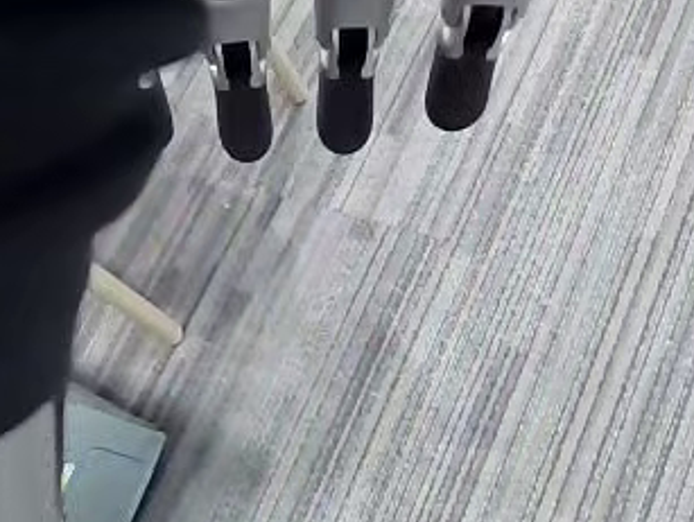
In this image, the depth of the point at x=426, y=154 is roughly 0.739 meters.
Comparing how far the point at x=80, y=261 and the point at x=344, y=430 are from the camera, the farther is the point at x=344, y=430.
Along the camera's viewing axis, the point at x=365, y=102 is 0.181 meters out.
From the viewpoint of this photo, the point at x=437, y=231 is 0.696 meters away.
